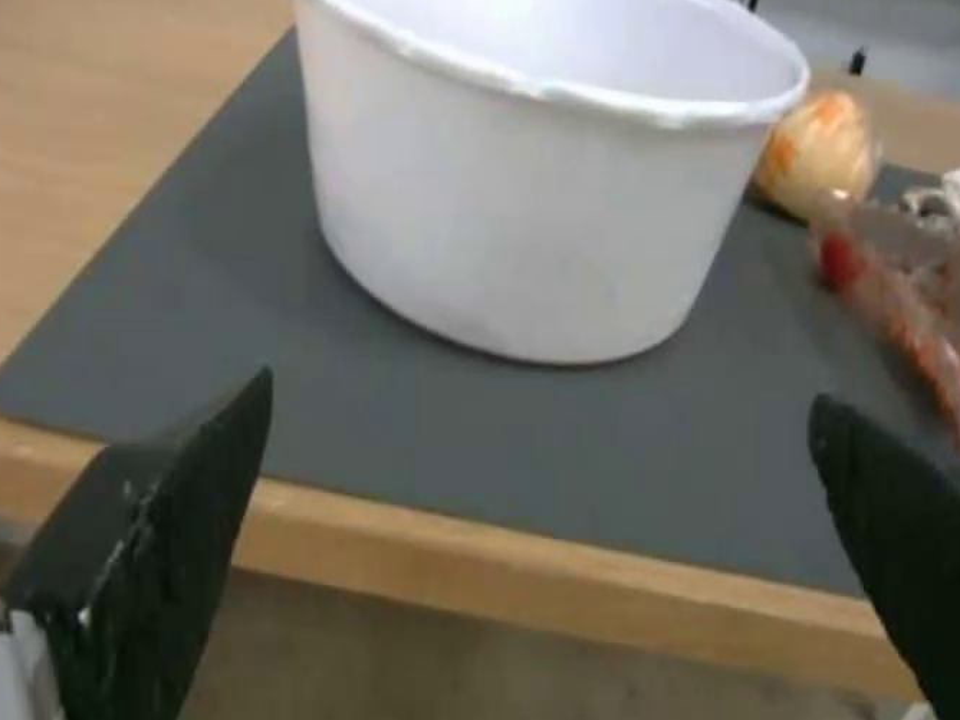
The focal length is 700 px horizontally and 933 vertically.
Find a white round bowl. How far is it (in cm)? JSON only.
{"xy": [539, 112], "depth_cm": 21.2}
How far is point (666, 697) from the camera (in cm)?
114.0
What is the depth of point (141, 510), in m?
0.087
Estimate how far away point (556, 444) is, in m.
0.248
